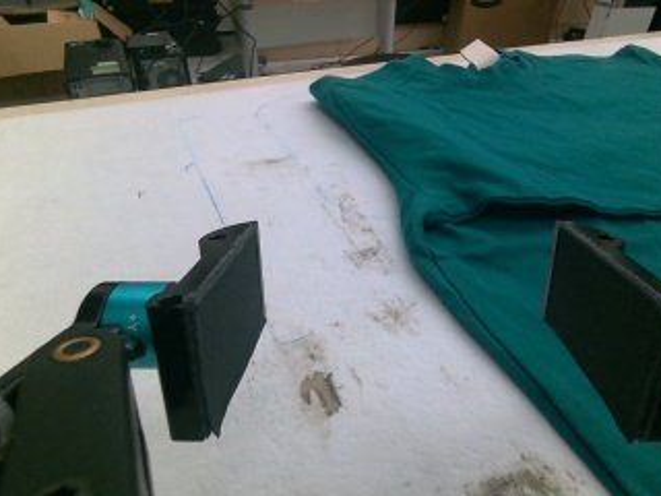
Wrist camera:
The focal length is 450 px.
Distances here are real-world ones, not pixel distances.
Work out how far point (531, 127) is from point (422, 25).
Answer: Approximately 237.3 cm.
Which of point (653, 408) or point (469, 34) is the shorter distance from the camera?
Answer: Point (653, 408).
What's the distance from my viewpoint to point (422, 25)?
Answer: Approximately 235.9 cm.
